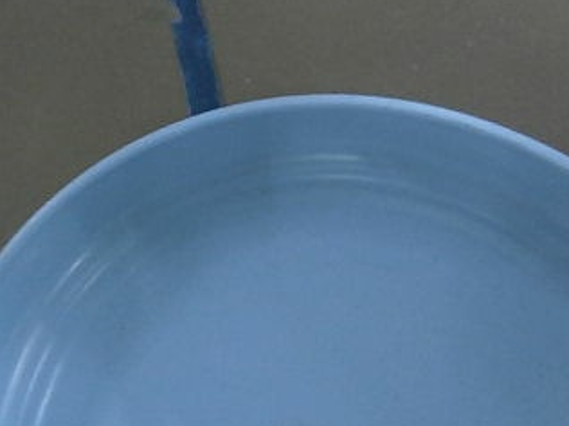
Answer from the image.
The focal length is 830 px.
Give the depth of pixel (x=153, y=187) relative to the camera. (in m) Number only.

0.202

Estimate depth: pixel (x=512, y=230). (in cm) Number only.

19.0

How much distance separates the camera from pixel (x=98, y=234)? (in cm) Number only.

20.6

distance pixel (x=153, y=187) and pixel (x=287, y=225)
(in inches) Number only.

1.3

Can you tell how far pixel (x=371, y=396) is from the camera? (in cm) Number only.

20.1

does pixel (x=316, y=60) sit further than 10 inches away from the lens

no

